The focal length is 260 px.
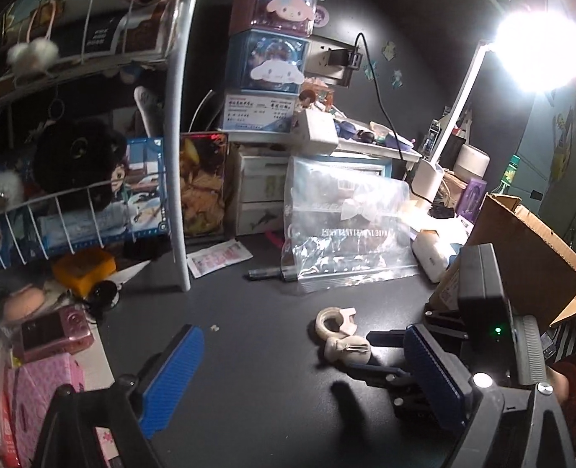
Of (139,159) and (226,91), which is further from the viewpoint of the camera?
(226,91)

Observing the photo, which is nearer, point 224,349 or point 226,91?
point 224,349

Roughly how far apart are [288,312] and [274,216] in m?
0.16

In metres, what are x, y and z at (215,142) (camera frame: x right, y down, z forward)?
(-0.088, -0.112, 0.291)

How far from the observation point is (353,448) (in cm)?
15.7

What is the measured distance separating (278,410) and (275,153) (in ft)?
1.00

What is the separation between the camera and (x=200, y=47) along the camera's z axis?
1.071 feet

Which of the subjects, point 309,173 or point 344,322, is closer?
point 344,322

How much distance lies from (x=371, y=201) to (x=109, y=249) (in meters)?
0.38

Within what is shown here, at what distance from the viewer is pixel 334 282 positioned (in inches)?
12.74

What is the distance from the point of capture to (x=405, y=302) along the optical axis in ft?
1.04

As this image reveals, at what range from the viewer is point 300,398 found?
0.644 feet

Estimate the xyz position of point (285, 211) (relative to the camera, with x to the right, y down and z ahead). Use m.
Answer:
(-0.003, -0.029, 0.324)

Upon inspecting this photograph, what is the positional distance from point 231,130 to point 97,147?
0.17 m

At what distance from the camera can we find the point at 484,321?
0.355 feet

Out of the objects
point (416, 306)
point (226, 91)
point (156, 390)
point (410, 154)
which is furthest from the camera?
point (410, 154)

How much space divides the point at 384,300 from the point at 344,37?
49.9cm

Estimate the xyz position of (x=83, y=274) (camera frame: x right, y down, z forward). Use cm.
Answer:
(-24.1, 4.1, 22.8)

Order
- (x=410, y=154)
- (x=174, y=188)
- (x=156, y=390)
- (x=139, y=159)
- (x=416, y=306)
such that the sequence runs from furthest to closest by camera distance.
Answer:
(x=410, y=154)
(x=416, y=306)
(x=139, y=159)
(x=174, y=188)
(x=156, y=390)

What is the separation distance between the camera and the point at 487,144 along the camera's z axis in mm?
534

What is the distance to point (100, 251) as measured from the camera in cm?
26.7

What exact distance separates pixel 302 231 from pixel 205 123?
192 mm

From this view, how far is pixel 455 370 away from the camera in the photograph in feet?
0.21
